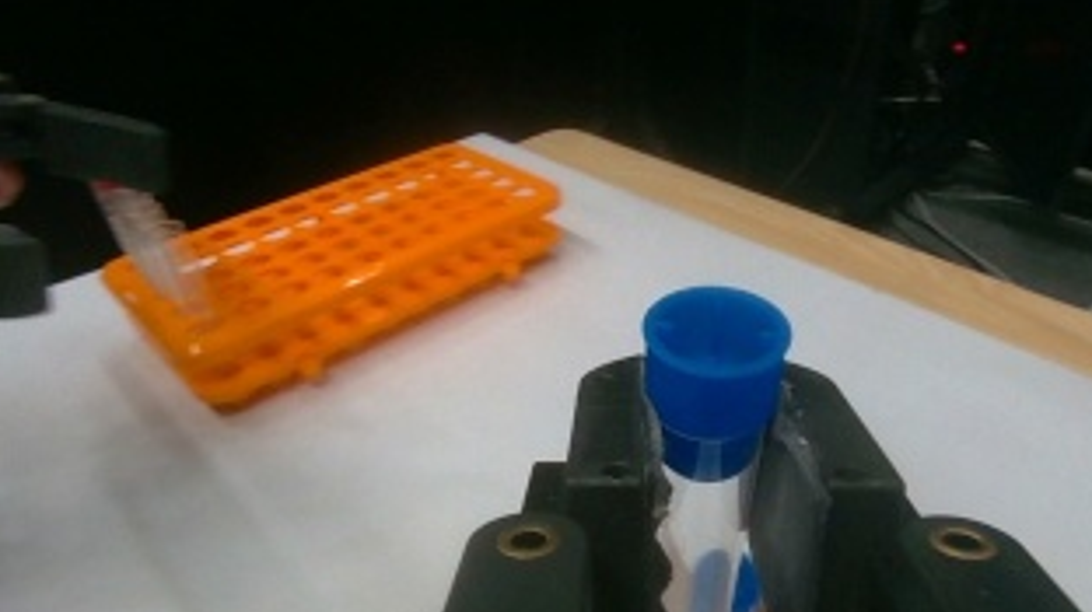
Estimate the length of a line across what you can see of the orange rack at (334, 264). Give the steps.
True size: about 23.6 cm
Edge pixels: (152, 342), (557, 195)
Size in pixels = sqrt((557 - 152)^2 + (342 - 195)^2) = 431 px
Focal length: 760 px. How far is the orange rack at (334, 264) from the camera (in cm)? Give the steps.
Depth = focal length * true size / size in pixels = 760 * 23.6 / 431 = 41.6 cm
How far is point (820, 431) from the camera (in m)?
0.077
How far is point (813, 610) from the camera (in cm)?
7.5
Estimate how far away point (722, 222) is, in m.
0.579
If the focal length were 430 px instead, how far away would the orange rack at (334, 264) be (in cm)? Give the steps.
Depth = focal length * true size / size in pixels = 430 * 23.6 / 431 = 23.5 cm
